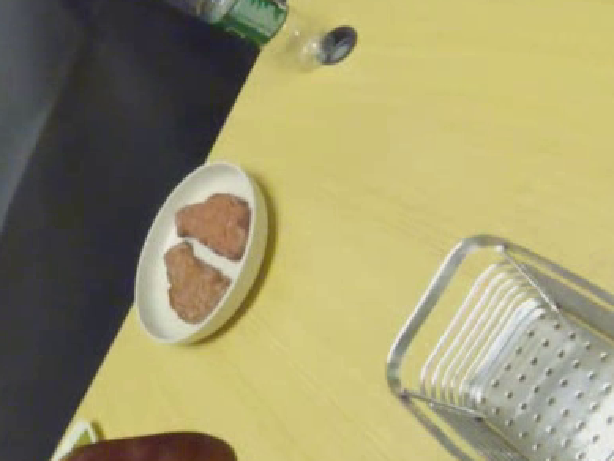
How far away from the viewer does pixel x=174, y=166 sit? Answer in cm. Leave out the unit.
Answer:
69.2
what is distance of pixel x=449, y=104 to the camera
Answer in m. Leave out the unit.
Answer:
0.359
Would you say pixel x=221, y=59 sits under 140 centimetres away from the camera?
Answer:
Yes
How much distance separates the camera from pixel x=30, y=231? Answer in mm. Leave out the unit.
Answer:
605
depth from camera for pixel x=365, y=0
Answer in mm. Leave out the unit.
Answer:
476
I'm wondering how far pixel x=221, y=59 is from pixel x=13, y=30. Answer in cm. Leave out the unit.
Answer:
29.0
